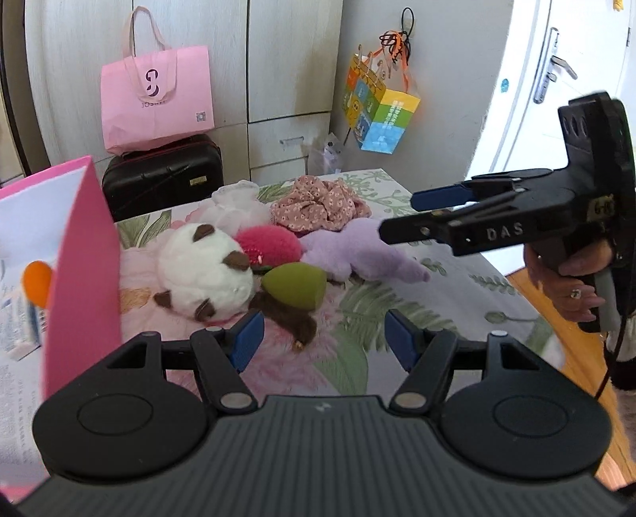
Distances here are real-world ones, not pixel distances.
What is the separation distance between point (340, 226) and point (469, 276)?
155 mm

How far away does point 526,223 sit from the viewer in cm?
13.1

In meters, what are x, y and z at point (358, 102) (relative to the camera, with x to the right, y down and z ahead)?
(0.108, -0.407, 0.776)

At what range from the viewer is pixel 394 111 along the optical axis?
2.238ft

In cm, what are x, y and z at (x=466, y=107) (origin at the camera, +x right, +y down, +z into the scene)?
(33.5, -31.6, 56.9)

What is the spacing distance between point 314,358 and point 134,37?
90.6 centimetres

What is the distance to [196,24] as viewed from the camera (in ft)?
2.053

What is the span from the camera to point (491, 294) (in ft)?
0.930

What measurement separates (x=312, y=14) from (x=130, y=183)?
0.781 meters

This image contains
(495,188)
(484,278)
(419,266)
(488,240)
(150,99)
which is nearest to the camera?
(488,240)

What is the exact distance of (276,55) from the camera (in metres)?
0.828

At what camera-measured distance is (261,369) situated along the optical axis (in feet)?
0.681

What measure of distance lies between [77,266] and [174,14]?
82.8 centimetres

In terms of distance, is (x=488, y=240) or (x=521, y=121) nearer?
(x=488, y=240)

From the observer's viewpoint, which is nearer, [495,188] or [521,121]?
[495,188]

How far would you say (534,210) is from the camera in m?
0.128

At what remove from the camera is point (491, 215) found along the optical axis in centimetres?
14.4
